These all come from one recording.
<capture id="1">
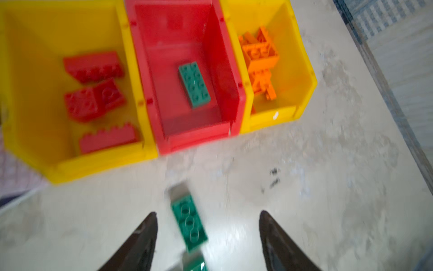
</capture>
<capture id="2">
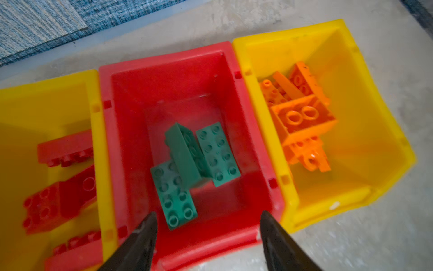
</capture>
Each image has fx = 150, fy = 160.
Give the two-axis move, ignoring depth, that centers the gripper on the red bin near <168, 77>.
Left by 3.7 centimeters, then up by 6.4 centimeters

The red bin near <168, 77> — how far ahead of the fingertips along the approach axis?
9.7 centimeters

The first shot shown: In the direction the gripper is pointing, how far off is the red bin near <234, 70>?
14.5 centimeters

